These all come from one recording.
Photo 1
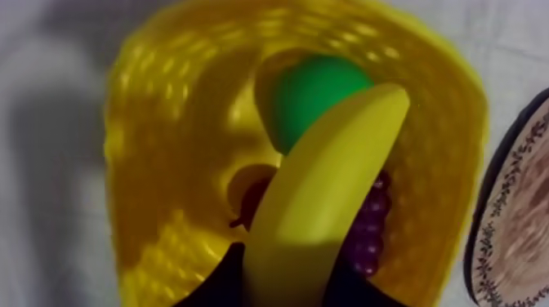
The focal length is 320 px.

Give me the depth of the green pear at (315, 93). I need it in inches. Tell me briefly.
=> Estimated at 6.8 inches.
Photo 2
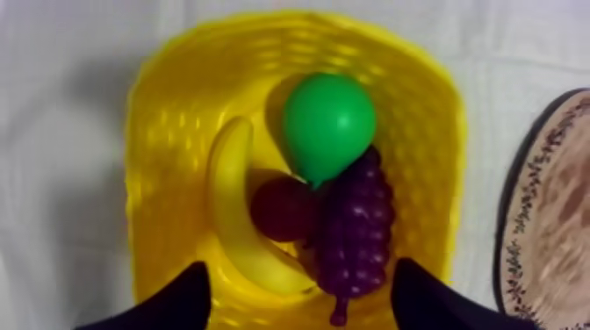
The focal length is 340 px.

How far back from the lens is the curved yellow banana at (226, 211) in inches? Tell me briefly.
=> Roughly 9.9 inches.
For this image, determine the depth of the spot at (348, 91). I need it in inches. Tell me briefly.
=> It's about 8.6 inches away.
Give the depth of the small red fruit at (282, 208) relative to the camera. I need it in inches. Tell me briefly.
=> Its depth is about 9.5 inches.
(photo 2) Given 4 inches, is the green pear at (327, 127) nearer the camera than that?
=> nope
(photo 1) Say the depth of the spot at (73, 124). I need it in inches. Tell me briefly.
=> 8.6 inches from the camera.
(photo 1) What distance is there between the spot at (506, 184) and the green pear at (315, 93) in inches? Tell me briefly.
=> The distance is about 9.2 inches.
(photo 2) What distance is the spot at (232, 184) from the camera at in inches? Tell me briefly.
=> Looks like 10.0 inches.
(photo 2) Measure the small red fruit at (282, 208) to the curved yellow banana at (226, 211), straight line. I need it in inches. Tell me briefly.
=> It's about 1.7 inches.
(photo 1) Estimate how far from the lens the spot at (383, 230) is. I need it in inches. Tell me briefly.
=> Roughly 8.4 inches from the viewpoint.
